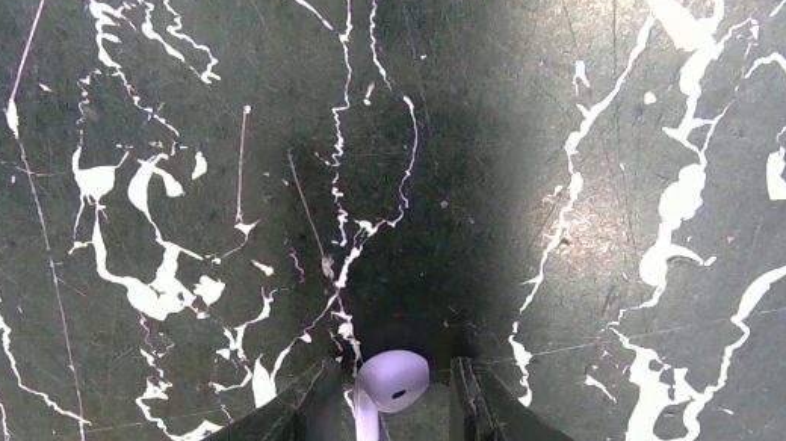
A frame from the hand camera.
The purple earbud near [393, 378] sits 0.3 cm from the gripper's fingertips.
